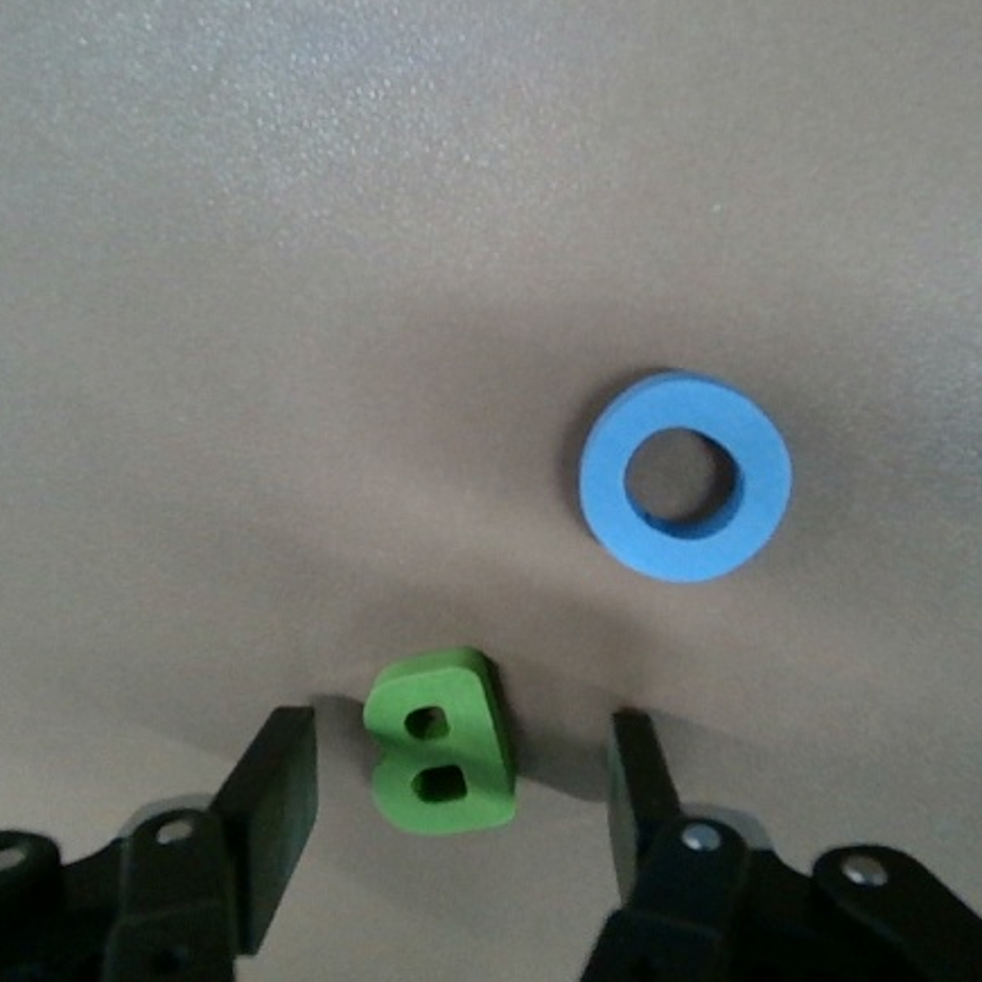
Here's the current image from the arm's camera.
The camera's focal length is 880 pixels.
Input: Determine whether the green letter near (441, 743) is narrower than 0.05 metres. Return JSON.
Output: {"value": true}
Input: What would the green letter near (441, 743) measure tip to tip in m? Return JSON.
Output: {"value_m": 0.033}
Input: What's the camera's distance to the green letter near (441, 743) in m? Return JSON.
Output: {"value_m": 0.152}
